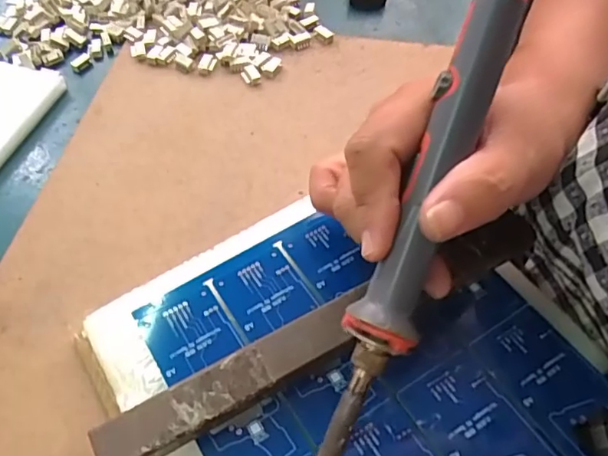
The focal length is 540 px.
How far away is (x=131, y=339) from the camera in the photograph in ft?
0.826

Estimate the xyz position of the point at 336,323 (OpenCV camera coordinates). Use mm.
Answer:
(13, 41, 240)

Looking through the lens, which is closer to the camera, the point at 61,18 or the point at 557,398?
the point at 557,398

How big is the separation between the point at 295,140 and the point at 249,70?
7.1 centimetres

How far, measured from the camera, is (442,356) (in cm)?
25.3

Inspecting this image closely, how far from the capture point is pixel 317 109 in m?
0.371

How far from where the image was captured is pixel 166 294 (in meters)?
0.262

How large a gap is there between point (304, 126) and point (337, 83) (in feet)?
0.159

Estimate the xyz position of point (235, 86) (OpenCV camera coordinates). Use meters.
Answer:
(-0.051, -0.103, 0.379)

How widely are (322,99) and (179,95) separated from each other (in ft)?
0.336

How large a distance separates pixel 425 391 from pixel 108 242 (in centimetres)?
18.7

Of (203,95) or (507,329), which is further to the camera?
(203,95)

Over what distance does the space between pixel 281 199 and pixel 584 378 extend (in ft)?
0.572

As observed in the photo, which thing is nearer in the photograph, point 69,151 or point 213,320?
point 213,320

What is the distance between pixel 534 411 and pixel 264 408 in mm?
112

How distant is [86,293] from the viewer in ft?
0.927

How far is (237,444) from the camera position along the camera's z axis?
8.93 inches

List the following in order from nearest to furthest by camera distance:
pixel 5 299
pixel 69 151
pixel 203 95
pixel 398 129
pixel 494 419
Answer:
pixel 398 129 < pixel 494 419 < pixel 5 299 < pixel 69 151 < pixel 203 95

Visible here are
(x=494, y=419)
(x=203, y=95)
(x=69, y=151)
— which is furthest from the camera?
(x=203, y=95)

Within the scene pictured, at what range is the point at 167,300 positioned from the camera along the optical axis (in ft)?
0.853

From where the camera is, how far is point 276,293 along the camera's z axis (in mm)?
266

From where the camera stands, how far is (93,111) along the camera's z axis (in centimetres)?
36.0

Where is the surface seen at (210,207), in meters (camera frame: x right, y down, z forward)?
(-0.058, -0.013, 0.321)
